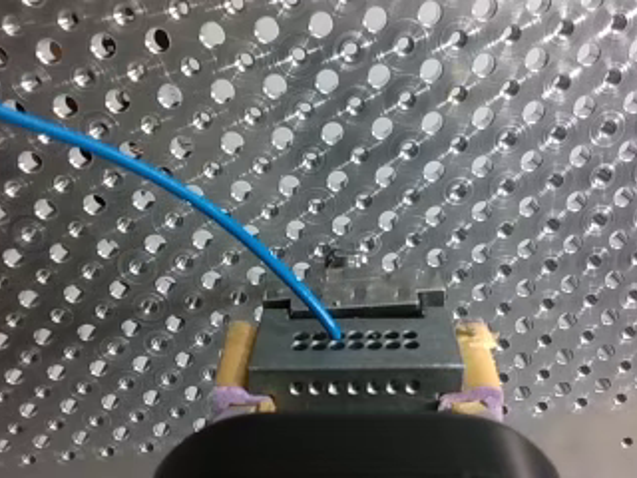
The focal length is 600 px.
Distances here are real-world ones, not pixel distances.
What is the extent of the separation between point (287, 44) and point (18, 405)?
0.211 meters

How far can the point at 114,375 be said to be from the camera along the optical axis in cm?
28.4

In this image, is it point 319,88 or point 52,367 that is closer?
point 319,88

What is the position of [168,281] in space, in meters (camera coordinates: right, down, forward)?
(-0.066, 0.019, 0.266)

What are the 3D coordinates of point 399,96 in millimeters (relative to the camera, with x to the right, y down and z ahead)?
(31, -55, 230)

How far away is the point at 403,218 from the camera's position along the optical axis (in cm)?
25.0

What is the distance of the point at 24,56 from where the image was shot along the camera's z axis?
226 millimetres

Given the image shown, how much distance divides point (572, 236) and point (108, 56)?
0.199 m

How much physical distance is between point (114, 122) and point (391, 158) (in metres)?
0.108

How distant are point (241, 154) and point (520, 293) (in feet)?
0.450

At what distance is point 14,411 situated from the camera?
0.962 ft

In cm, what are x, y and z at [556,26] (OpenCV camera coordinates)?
(8.8, -7.8, 22.0)

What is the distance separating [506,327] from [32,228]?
210 mm

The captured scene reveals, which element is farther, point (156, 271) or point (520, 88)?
point (156, 271)

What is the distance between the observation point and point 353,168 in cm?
24.2

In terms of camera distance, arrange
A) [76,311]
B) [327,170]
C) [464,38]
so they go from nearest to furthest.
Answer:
[464,38], [327,170], [76,311]

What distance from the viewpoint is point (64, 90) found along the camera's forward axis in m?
0.231

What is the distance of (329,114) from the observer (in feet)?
0.765

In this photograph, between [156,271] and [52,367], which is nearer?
[156,271]

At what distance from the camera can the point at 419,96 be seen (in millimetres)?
230

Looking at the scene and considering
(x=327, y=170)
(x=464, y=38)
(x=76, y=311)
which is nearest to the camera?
(x=464, y=38)

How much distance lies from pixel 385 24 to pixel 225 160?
8.0cm

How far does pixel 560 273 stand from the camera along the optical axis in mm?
261
